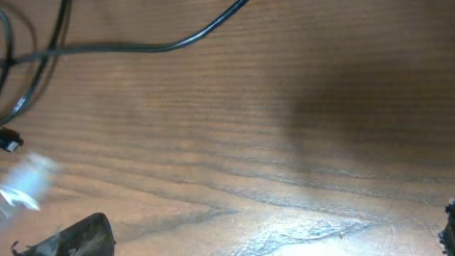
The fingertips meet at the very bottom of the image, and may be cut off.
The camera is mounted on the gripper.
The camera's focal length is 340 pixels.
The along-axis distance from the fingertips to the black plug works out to 15.1 cm.
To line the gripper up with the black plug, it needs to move 20.2 cm to the left.
